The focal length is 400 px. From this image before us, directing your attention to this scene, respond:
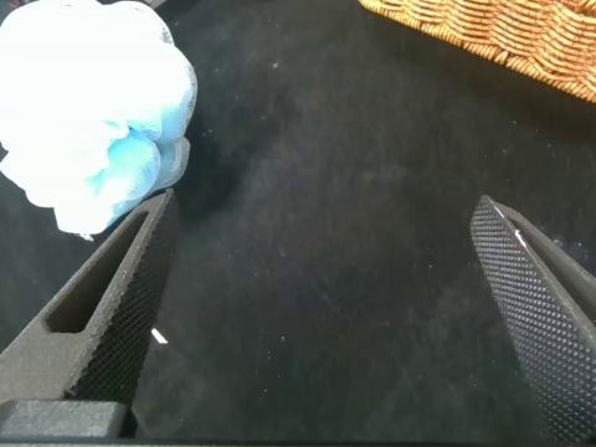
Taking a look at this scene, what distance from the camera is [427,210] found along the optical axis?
23.7 cm

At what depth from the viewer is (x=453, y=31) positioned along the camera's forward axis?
0.259 metres

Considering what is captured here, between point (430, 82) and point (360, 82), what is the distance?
4.6cm

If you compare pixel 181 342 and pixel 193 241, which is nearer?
pixel 181 342

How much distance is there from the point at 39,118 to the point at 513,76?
0.919ft

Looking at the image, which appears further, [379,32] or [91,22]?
[379,32]

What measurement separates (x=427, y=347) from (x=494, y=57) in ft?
0.600

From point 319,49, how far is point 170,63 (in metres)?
0.114

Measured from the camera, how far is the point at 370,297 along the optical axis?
0.231 meters

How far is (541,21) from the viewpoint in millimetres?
211

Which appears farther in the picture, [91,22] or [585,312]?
[91,22]

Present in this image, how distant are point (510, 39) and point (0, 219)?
408 mm

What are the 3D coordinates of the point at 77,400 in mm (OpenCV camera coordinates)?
(-37, 30, 67)

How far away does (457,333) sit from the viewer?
0.211m

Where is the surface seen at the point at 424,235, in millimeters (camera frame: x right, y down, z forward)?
(73, 7, 233)

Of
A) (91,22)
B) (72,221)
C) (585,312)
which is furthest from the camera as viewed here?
(72,221)

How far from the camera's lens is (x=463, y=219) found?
22.9 cm

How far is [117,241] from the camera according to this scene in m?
0.100

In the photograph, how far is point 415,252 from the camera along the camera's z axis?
23.1 centimetres

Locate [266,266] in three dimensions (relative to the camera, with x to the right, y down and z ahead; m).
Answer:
(-0.020, 0.027, 0.256)

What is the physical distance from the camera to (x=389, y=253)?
23.5cm

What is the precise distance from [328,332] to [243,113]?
17.0 centimetres

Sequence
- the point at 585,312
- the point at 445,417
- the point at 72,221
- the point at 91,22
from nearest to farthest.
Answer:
the point at 585,312
the point at 445,417
the point at 91,22
the point at 72,221
